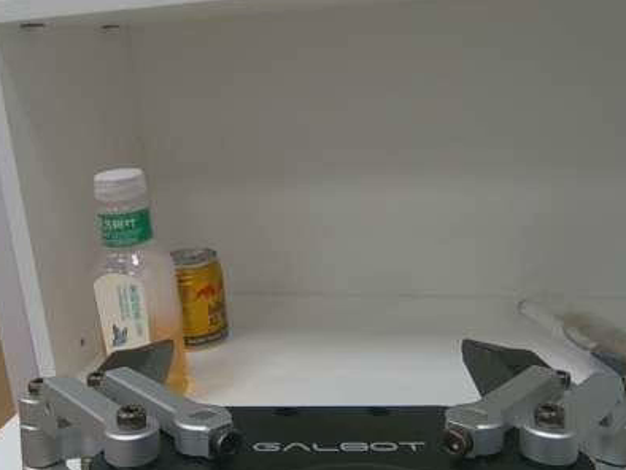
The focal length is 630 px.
Prompt: How far from the camera would you say the point at [43, 61] is? [inches]
Response: From where the picture was taken, the point at [43, 61] is about 21.2 in away.

Prompt: How far from the camera would you say the point at [356, 367] is? [inches]
Response: From where the picture was taken, the point at [356, 367] is about 23.0 in away.

Prompt: How far from the camera would you say the point at [591, 34] is? [inches]
Response: From where the picture was taken, the point at [591, 34] is about 24.1 in away.

Prompt: How far from the camera would you say the point at [205, 297] is? [inches]
Response: From where the picture was taken, the point at [205, 297] is about 24.2 in away.

Prompt: How far from the camera would you say the point at [59, 94] is? [inches]
Response: From where the picture was taken, the point at [59, 94] is about 22.1 in away.

Prompt: How far from the camera would you say the point at [421, 172] is? [inches]
Response: From where the picture was taken, the point at [421, 172] is about 26.9 in away.

Prompt: How far does the point at [205, 297] sit from the point at [591, 34]? [inches]
Response: The segment joining the point at [591, 34] and the point at [205, 297] has a length of 18.1 in.

Prompt: How far into the scene is the point at [24, 94], counting from the camera? [inches]
Response: The camera sees the point at [24, 94] at a depth of 20.2 in.

